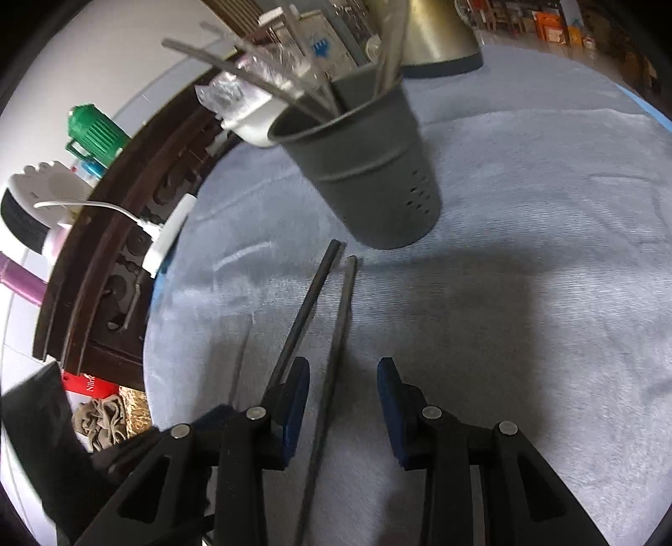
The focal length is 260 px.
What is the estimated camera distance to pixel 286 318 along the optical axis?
0.19 metres

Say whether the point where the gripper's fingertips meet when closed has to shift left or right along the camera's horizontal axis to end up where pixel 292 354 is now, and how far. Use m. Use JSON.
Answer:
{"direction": "left", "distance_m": 0.035}

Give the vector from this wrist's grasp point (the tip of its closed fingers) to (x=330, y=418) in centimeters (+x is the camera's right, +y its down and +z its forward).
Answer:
(-0.7, 3.7, 1.4)

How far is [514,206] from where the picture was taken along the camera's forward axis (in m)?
0.14

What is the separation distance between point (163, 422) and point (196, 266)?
7.96 inches

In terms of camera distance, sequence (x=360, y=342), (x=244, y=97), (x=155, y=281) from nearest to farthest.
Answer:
1. (x=360, y=342)
2. (x=244, y=97)
3. (x=155, y=281)

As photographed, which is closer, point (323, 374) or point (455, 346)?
point (455, 346)

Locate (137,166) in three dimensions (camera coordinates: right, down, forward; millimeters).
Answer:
(-377, -241, 324)

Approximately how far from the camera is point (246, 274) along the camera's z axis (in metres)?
0.23

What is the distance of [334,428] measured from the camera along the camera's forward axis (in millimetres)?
139

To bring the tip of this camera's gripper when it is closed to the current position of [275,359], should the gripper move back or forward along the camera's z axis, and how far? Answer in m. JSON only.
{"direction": "forward", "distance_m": 0.050}

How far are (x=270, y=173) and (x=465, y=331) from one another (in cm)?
30.6

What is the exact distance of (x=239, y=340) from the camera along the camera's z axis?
205 millimetres

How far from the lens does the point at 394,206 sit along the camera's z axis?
136 millimetres

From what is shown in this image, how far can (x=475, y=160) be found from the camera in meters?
0.17

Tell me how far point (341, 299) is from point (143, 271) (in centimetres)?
43.1

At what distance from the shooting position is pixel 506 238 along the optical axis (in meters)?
0.13

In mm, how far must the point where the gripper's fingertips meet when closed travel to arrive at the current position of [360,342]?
28

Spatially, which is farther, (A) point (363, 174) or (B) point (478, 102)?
(B) point (478, 102)

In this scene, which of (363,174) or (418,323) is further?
(418,323)

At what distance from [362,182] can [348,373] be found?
0.11m

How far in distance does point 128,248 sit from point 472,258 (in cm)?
51.8

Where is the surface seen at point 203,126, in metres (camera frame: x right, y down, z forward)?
(-0.305, -0.378, 0.422)

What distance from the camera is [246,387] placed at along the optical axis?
18.2cm

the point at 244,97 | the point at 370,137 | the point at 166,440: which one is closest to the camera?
the point at 166,440

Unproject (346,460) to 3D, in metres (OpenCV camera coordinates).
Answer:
(0.004, 0.095, 0.127)

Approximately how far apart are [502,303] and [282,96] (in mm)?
179
